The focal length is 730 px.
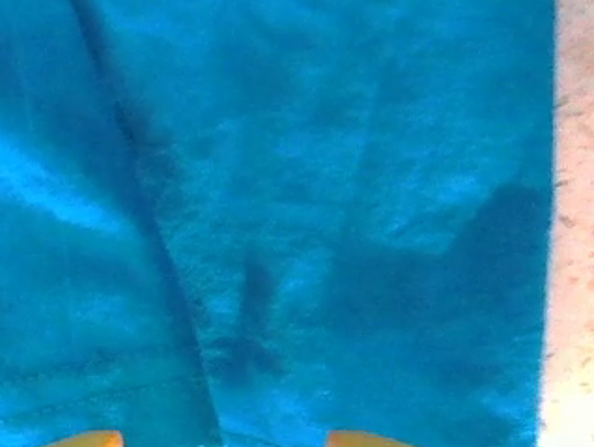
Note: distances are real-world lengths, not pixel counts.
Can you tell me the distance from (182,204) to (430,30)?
0.063 m

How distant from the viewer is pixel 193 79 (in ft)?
0.518

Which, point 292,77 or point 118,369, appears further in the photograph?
point 292,77

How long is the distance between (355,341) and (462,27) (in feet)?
0.219

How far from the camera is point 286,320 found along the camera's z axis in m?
0.154

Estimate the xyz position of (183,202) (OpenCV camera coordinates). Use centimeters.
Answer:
(-2.5, -0.5, 15.9)

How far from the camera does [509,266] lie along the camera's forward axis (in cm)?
15.0

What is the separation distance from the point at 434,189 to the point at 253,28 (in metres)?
0.051

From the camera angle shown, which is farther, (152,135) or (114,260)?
(152,135)

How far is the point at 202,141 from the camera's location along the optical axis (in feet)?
0.519

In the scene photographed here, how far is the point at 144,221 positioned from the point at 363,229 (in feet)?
0.148

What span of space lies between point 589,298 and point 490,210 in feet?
0.088

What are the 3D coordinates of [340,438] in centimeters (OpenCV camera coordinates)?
(0.5, 2.6, 9.0)

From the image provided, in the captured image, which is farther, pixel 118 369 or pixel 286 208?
pixel 286 208

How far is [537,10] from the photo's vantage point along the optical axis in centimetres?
14.8

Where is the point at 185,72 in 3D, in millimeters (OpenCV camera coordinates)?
(-24, -33, 158)

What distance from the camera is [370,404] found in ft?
0.496

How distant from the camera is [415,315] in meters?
0.153

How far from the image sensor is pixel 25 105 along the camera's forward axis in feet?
0.464

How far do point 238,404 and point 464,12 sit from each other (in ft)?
0.305

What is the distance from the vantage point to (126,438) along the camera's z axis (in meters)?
0.131
